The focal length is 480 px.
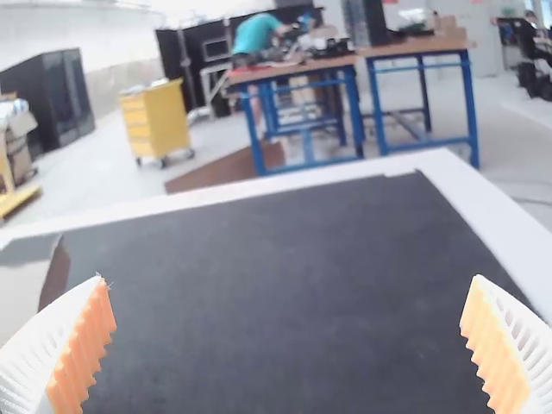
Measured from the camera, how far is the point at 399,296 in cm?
54.8

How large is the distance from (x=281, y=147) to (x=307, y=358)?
9.966 ft

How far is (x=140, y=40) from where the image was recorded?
776.6 cm

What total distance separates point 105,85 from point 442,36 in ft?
20.401

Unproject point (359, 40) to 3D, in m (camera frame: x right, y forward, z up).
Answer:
(0.513, 2.955, 1.189)

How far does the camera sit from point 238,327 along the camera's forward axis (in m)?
0.550

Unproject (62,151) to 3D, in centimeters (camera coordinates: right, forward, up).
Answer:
(-353.3, 682.4, 106.2)

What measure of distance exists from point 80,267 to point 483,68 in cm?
744.4

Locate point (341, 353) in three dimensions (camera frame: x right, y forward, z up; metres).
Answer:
(0.061, 0.467, -0.139)

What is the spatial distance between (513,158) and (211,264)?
337.2cm

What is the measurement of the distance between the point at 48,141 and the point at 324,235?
696.2 cm

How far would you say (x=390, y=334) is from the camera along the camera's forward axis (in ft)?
1.573

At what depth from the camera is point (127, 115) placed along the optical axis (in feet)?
16.289

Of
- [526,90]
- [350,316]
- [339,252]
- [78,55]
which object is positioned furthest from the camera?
[78,55]

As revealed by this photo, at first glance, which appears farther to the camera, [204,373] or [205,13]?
[205,13]

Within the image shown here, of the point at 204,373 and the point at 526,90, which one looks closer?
the point at 204,373

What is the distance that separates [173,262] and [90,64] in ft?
24.689

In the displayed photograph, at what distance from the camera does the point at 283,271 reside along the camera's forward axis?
2.199ft

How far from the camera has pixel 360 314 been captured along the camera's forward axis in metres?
0.528

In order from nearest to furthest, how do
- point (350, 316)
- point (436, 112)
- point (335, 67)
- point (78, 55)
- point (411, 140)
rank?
point (350, 316) → point (335, 67) → point (411, 140) → point (436, 112) → point (78, 55)

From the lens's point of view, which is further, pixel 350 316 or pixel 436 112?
pixel 436 112

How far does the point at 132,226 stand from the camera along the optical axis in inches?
39.36

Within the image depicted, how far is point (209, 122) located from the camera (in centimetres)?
673.0
